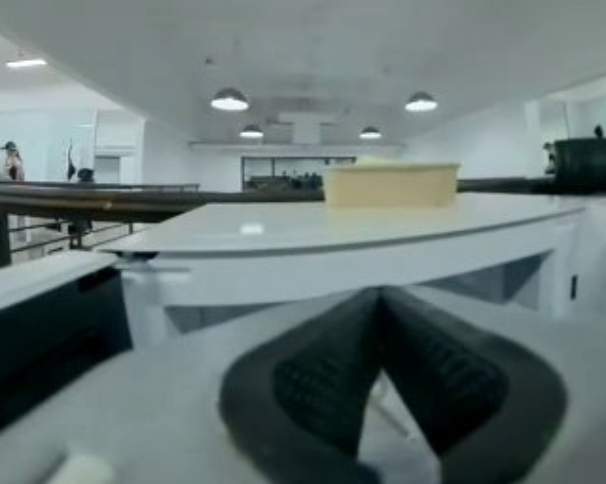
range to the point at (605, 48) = 140 cm
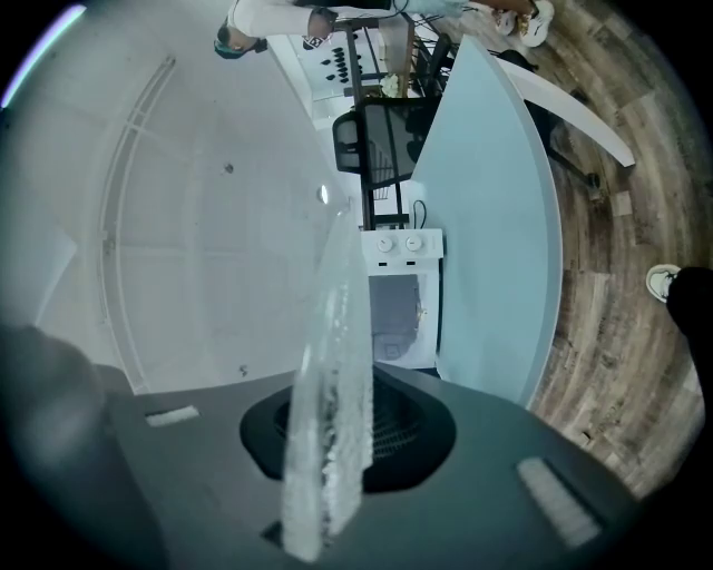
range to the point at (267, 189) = 335 cm
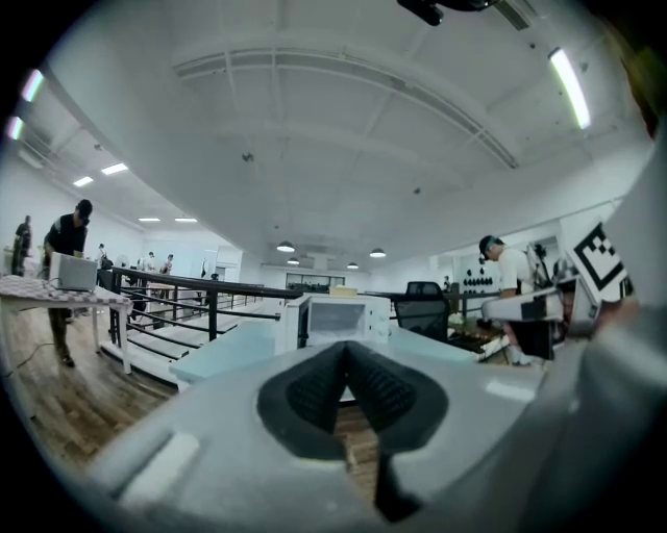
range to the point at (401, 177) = 301 cm
